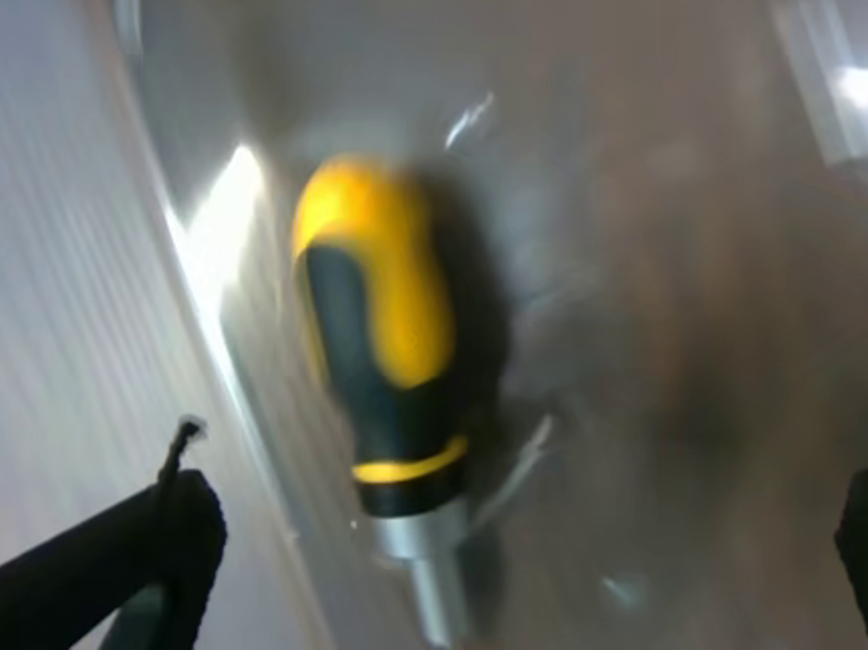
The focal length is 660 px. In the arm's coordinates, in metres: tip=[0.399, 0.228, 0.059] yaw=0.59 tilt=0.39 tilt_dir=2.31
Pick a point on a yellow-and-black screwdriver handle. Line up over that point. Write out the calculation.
Yellow-and-black screwdriver handle: pixel (367, 270)
Going straight down, the gripper lands at: (544, 415)
Gap right in the picture ≈ -0.035 m
Gap up in the picture ≈ 0.036 m
Picture right, in the arm's axes = (cos(yaw), sin(yaw)) = (cos(0.59), sin(0.59)) = (0.831, 0.556)
Picture up, in the arm's axes = (-sin(yaw), cos(yaw)) = (-0.556, 0.831)
Move = gap right × picture right + gap up × picture up = -0.035 × (0.831, 0.556) + 0.036 × (-0.556, 0.831) = (-0.049, 0.010) m
Target = tip + move = (0.399, 0.228) + (-0.049, 0.010) = (0.350, 0.238) m
Distance to move = √((-0.049)² + 0.010²) = 0.050 m
Lined up before the move (within 0.02 m)? 0.050 ≥ 0.02, so no
